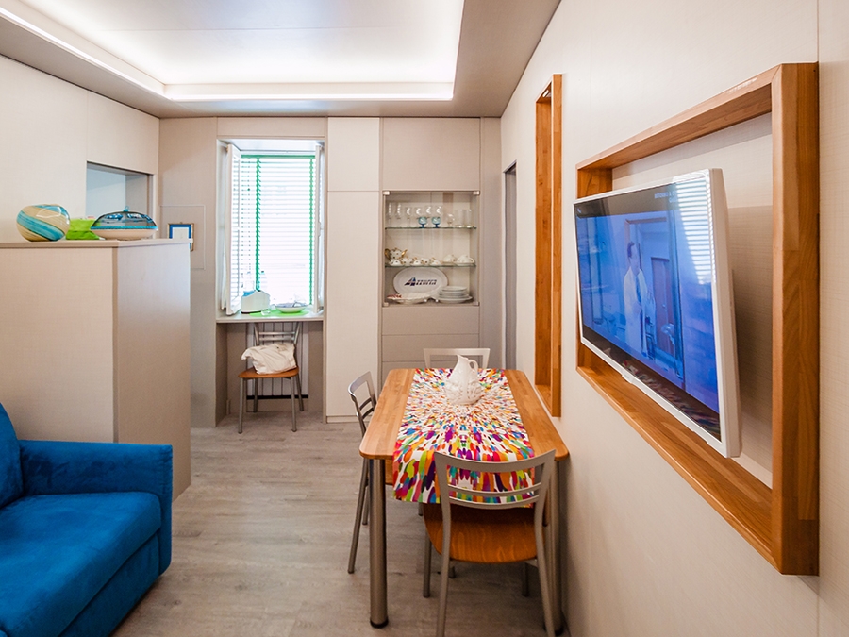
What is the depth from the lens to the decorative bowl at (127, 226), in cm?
294.5
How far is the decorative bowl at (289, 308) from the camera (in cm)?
510.2
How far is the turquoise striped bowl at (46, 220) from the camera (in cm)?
278.1
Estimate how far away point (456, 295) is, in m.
4.828
